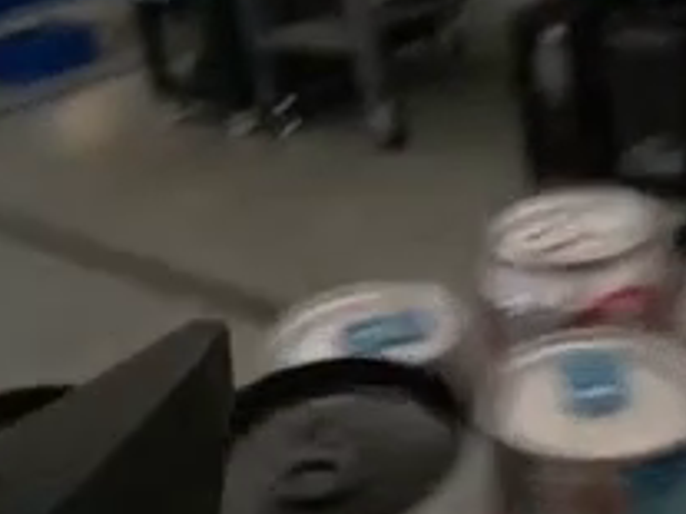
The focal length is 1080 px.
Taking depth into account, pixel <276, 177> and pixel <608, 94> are 119 centimeters apart.
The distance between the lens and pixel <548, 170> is 337 centimeters.
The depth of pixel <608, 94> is 316 centimeters.
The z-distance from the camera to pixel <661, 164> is 310 centimeters.
